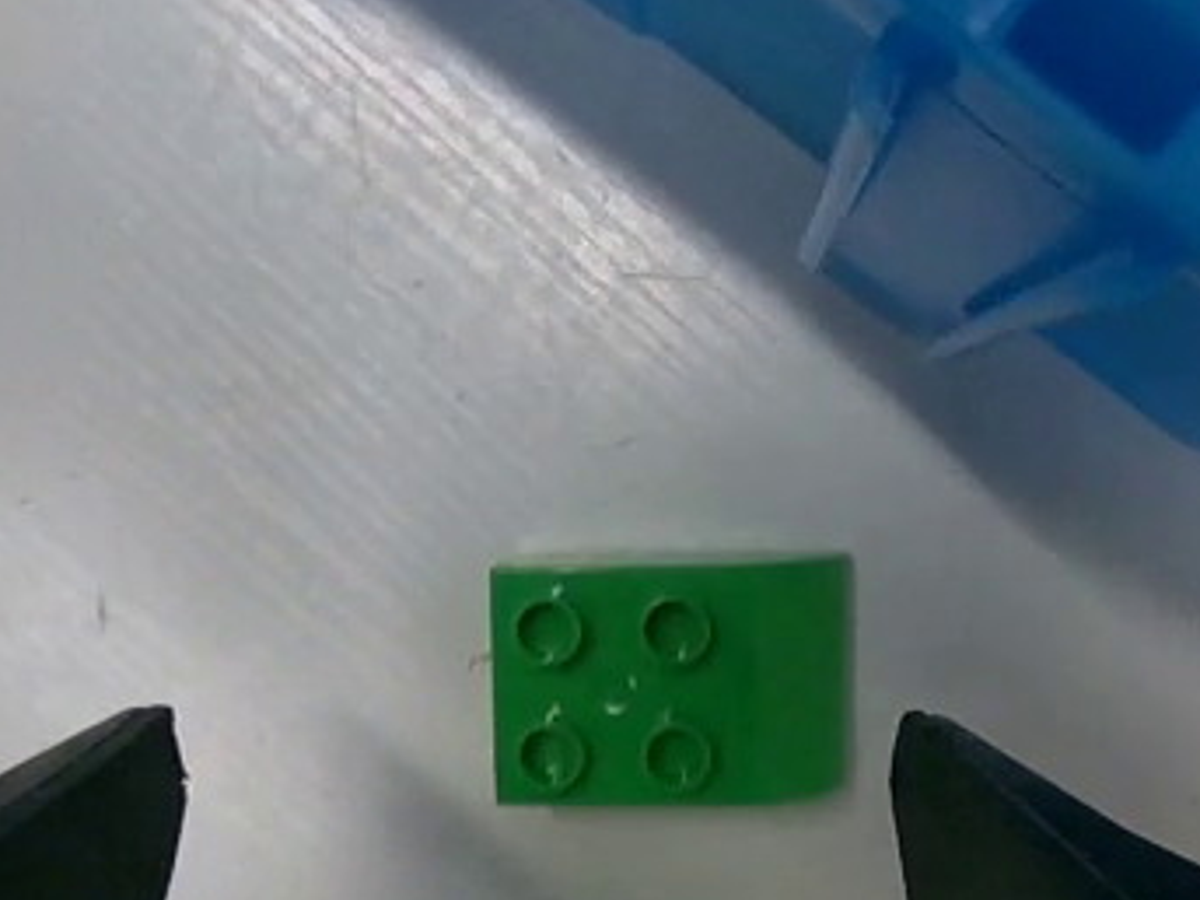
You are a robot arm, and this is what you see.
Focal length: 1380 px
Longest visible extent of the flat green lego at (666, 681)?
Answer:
4.9 cm
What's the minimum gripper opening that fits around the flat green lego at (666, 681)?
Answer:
3.1 cm
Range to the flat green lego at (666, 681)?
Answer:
17.6 cm
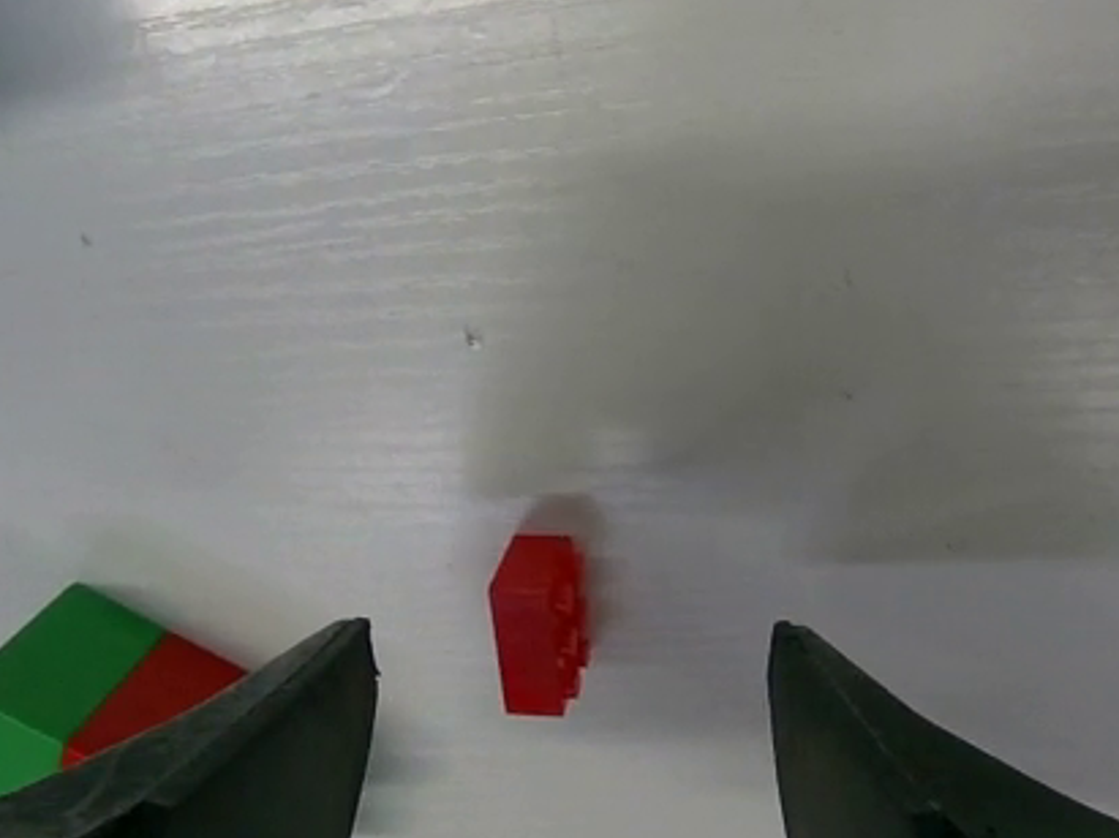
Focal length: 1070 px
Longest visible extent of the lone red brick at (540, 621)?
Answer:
2.8 cm
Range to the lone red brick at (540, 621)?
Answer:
15.9 cm
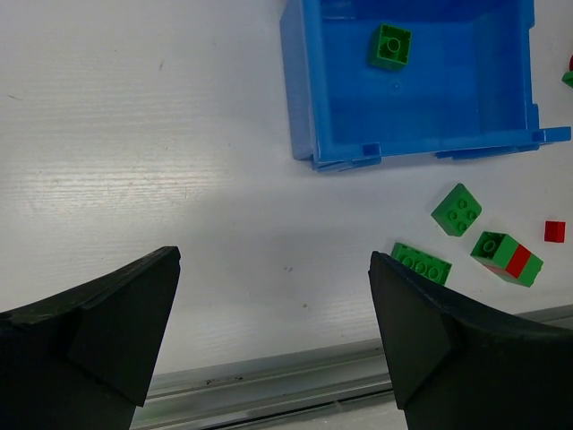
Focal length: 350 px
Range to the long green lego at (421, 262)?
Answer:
35.3 cm
